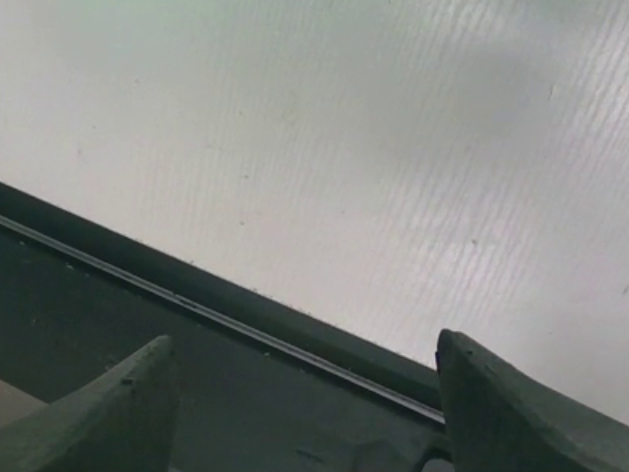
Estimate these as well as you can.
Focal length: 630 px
Question: So how far away from us is the surface at x=26, y=432 in this picture? [cm]
Answer: 8.7 centimeters

Question: Judging by depth only, is the surface at x=114, y=356 nearer to the viewer than the surface at x=540, y=375?
Answer: no

Question: Give me the depth of the surface at x=460, y=23. [cm]
Answer: 30.0 centimeters

Question: depth of the surface at x=52, y=108
[cm]
Answer: 39.1 centimeters

Question: Camera distance of the surface at x=532, y=68? [cm]
Answer: 29.6 centimeters

Question: How far into the scene is the surface at x=117, y=239, counting from the camera? [cm]
Answer: 41.0 centimeters

